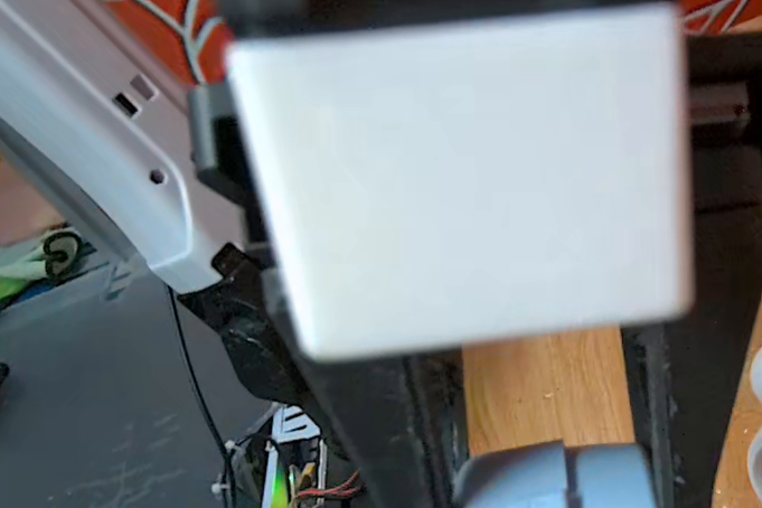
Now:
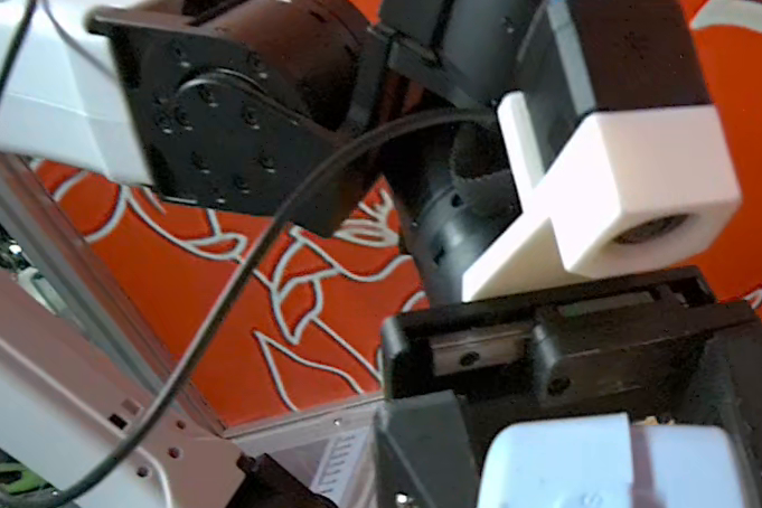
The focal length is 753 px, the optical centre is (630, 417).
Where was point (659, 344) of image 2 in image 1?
moved
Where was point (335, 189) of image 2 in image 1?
moved
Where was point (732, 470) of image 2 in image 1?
moved
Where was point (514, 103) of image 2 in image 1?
out of view
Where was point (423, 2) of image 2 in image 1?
out of view
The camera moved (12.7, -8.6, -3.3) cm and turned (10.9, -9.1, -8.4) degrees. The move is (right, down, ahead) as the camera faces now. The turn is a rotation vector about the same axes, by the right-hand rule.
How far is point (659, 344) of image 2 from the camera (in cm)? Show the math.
Same point in image 1: it moved, so can't triangulate
Depth by eye ≈ 21.0 cm
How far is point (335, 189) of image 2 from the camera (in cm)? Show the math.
Same point in image 1: it moved, so can't triangulate
Depth by eye ≈ 24.4 cm
